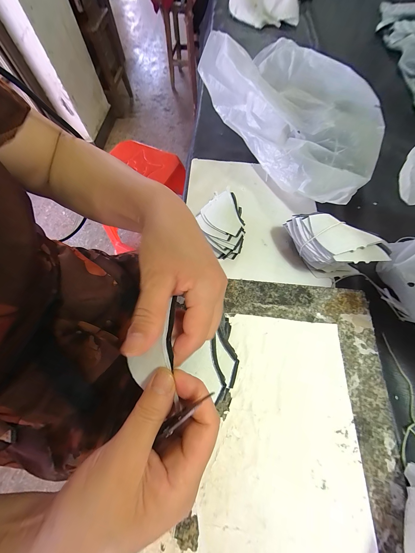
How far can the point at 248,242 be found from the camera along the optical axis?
0.382 meters

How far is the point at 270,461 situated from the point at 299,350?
12.8 centimetres

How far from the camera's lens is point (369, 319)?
0.292 m

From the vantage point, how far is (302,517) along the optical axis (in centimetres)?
21.4

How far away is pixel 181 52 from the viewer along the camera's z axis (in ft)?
6.126

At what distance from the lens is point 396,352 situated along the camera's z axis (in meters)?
0.304

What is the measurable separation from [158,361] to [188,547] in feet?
0.672

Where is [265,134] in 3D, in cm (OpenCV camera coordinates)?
(12.0, -29.5, 43.2)

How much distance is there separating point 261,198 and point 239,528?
1.552 ft

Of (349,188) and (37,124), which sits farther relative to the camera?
(349,188)

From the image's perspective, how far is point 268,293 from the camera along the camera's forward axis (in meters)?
0.311

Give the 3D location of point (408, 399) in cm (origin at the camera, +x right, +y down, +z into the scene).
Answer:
(26.6, 16.2, 27.5)

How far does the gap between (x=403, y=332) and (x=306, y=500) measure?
0.263 meters

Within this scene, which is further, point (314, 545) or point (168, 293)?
point (314, 545)

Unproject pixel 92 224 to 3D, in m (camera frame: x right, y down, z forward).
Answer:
(-0.702, -0.318, 1.273)

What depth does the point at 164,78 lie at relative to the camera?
2.021m

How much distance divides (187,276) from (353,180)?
0.354m

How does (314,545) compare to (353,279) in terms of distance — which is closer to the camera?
(314,545)

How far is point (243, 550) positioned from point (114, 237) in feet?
3.554

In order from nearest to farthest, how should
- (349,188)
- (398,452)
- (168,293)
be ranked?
(168,293) < (398,452) < (349,188)

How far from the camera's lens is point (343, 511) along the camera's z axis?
8.44 inches

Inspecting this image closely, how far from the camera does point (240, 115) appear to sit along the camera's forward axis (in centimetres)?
48.1

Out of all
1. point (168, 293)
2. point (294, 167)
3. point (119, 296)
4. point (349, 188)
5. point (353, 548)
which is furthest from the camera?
point (119, 296)
